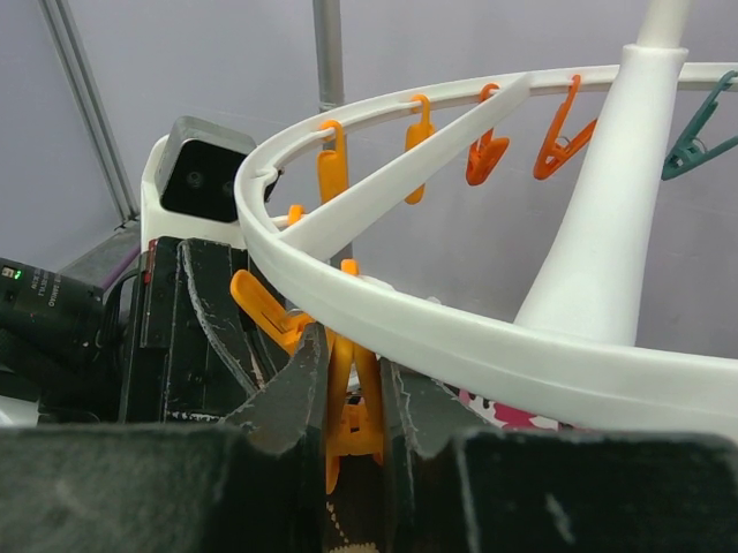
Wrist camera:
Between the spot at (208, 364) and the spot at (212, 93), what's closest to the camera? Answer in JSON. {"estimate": "spot at (208, 364)"}
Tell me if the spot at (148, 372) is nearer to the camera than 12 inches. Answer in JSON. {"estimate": true}
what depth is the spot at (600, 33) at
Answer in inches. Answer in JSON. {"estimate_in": 19.7}
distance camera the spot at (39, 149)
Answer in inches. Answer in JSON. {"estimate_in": 32.8}
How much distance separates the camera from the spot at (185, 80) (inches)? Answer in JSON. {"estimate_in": 30.4}
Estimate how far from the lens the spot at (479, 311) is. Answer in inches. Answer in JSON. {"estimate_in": 30.3}
